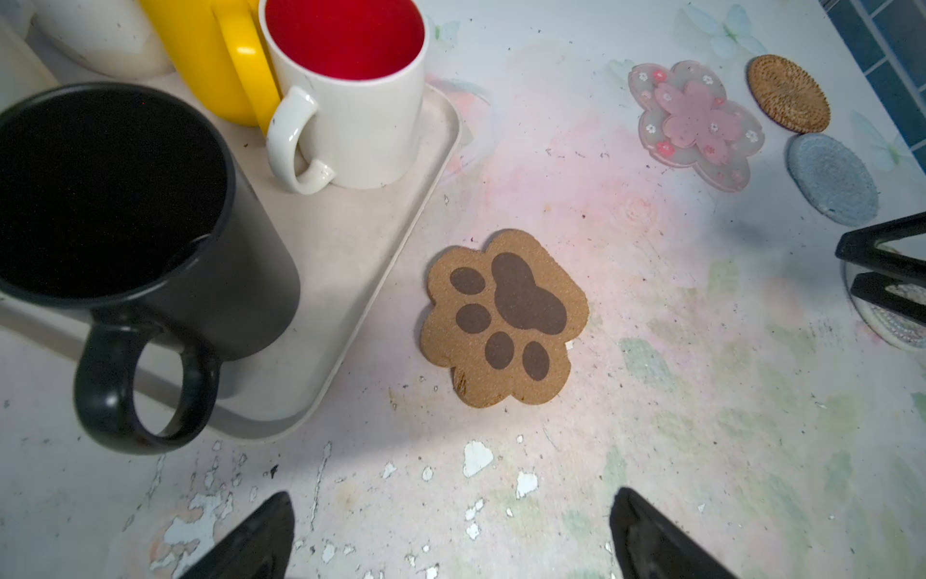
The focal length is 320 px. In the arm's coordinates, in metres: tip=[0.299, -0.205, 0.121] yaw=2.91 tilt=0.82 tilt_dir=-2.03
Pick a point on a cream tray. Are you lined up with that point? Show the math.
Cream tray: pixel (350, 280)
Going straight down, the gripper lands at: (412, 458)
Offset right in the picture ≈ -0.045 m
Offset up in the picture ≈ 0.102 m
Picture right, in the arm's axes = (cos(yaw), sin(yaw)) = (cos(2.91), sin(2.91)) = (-0.973, 0.230)
Picture up, in the arm's axes = (-sin(yaw), cos(yaw)) = (-0.230, -0.973)
Move = offset right · picture right + offset up · picture up = -0.045 · (-0.973, 0.230) + 0.102 · (-0.230, -0.973) = (0.020, -0.110) m
Goal = tip + move = (0.299, -0.205) + (0.020, -0.110) = (0.319, -0.315) m
Length of the move = √(0.020² + (-0.110)²) = 0.112 m
Lined up (within 0.02 m)? 0.112 ≥ 0.02, so no
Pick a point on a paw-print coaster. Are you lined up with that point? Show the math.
Paw-print coaster: pixel (504, 316)
Going straight down, the gripper lands at: (412, 458)
Offset right in the picture ≈ 0.062 m
Offset up in the picture ≈ 0.086 m
Picture right, in the arm's axes = (cos(yaw), sin(yaw)) = (cos(2.91), sin(2.91)) = (-0.973, 0.230)
Picture up, in the arm's axes = (-sin(yaw), cos(yaw)) = (-0.230, -0.973)
Move = offset right · picture right + offset up · picture up = 0.062 · (-0.973, 0.230) + 0.086 · (-0.230, -0.973) = (-0.080, -0.069) m
Goal = tip + move = (0.299, -0.205) + (-0.080, -0.069) = (0.219, -0.274) m
Length of the move = √((-0.080)² + (-0.069)²) = 0.106 m
Lined up (within 0.02 m)? 0.106 ≥ 0.02, so no
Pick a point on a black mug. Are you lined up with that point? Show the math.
Black mug: pixel (126, 201)
Going straight down, the gripper lands at: (412, 458)
Offset right in the picture ≈ -0.141 m
Offset up in the picture ≈ 0.112 m
Picture right, in the arm's axes = (cos(yaw), sin(yaw)) = (cos(2.91), sin(2.91)) = (-0.973, 0.230)
Picture up, in the arm's axes = (-sin(yaw), cos(yaw)) = (-0.230, -0.973)
Move = offset right · picture right + offset up · picture up = -0.141 · (-0.973, 0.230) + 0.112 · (-0.230, -0.973) = (0.111, -0.141) m
Goal = tip + move = (0.299, -0.205) + (0.111, -0.141) = (0.410, -0.346) m
Length of the move = √(0.111² + (-0.141)²) = 0.179 m
Lined up (within 0.02 m)? 0.179 ≥ 0.02, so no
